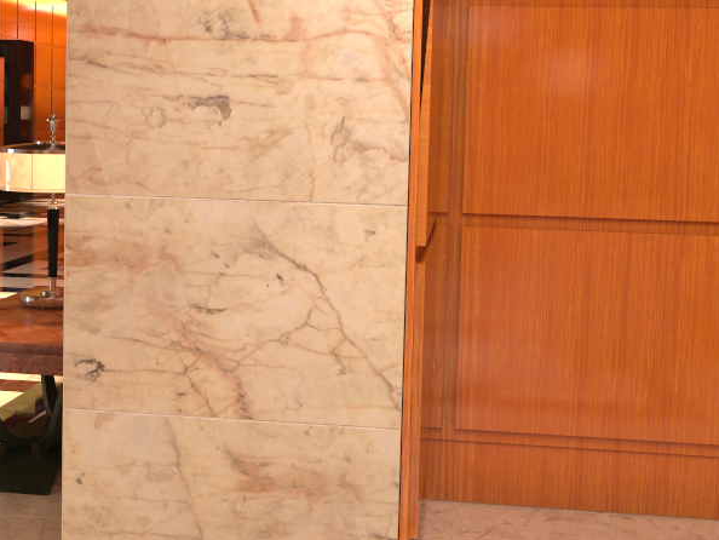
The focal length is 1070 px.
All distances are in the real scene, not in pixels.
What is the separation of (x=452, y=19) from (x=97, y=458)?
6.43ft

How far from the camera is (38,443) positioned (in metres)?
4.32

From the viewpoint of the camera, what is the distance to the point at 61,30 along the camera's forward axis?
20671 millimetres

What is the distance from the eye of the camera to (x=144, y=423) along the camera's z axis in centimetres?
298

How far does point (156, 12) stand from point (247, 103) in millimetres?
347

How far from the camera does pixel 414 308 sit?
2.91 metres

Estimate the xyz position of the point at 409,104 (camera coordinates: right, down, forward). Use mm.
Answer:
(132, -432, 2786)

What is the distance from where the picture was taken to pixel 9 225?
13011mm

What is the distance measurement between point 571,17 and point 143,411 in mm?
2037

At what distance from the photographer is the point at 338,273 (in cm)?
287

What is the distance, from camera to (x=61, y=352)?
148 inches

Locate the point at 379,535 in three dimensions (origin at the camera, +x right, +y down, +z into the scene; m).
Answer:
(0.05, 0.71, 2.95)

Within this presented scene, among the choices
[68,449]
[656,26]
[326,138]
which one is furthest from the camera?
[656,26]

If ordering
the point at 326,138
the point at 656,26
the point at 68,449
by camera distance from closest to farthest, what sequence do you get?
the point at 326,138
the point at 68,449
the point at 656,26

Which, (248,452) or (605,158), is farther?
(605,158)

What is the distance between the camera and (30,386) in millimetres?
5560

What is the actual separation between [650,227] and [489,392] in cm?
84

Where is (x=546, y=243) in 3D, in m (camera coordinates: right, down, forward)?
(0.68, -0.10, 3.91)

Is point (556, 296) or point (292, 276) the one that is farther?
point (556, 296)

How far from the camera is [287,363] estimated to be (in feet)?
9.57

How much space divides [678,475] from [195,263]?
82.2 inches

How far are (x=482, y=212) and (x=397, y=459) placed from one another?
1274 mm
